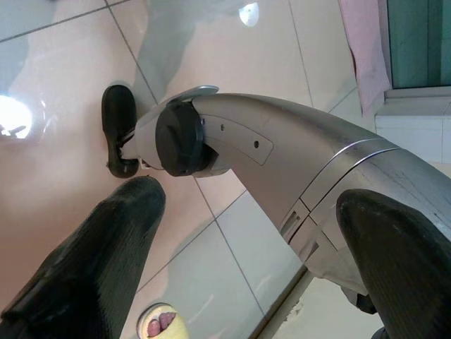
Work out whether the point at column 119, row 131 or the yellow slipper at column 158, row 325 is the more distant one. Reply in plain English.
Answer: Of the pair the point at column 119, row 131 and the yellow slipper at column 158, row 325, the one farther out is the yellow slipper at column 158, row 325.
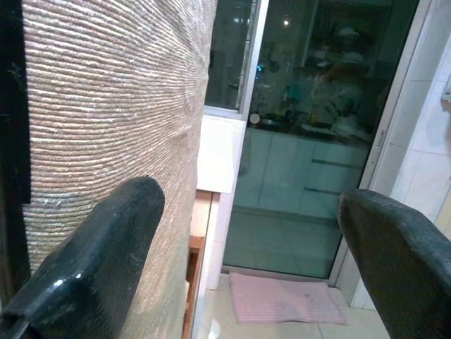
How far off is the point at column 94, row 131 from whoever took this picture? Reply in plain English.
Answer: Relative to the camera, the point at column 94, row 131 sits at a depth of 8.9 cm.
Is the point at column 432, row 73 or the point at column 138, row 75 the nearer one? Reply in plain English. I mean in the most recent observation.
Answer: Between the point at column 432, row 73 and the point at column 138, row 75, the lens is nearest to the point at column 138, row 75.
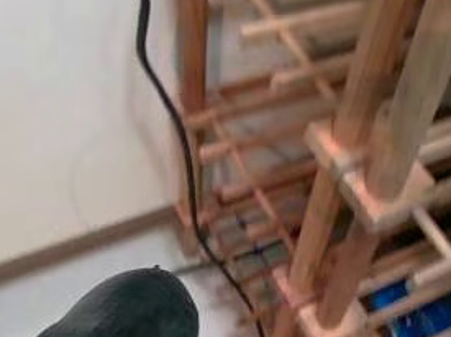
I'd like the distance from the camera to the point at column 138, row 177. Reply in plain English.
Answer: The camera is separated from the point at column 138, row 177 by 69.0 cm.
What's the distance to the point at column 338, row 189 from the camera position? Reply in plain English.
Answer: The range from the camera to the point at column 338, row 189 is 42.7 cm.
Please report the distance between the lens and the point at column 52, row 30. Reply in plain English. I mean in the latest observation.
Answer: The scene depth at the point at column 52, row 30 is 52.2 cm.
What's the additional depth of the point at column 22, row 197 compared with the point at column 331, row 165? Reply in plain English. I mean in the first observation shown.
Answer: The additional distance from the camera to the point at column 22, row 197, beyond the point at column 331, row 165, is 34.2 cm.
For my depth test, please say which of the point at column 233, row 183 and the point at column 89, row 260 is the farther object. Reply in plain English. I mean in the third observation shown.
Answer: Given the point at column 233, row 183 and the point at column 89, row 260, the farther one from the lens is the point at column 89, row 260.
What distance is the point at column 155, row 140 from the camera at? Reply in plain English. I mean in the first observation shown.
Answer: The z-distance from the camera to the point at column 155, row 140 is 31.9 cm.
